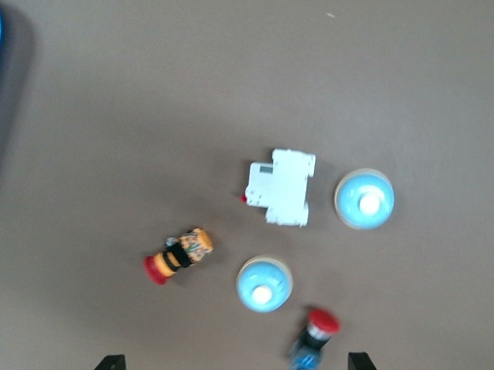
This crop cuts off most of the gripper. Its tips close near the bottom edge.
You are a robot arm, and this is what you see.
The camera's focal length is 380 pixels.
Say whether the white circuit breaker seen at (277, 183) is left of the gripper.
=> No.
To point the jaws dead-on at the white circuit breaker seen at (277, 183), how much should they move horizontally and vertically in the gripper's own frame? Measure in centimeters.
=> To center the white circuit breaker seen at (277, 183) on the tool axis, the gripper moves 2.9 centimeters to the right and 7.4 centimeters up.
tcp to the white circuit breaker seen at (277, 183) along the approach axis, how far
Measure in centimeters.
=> The forward offset of the white circuit breaker seen at (277, 183) from the gripper's fingertips along the gripper's pointing direction is 23.8 centimeters.
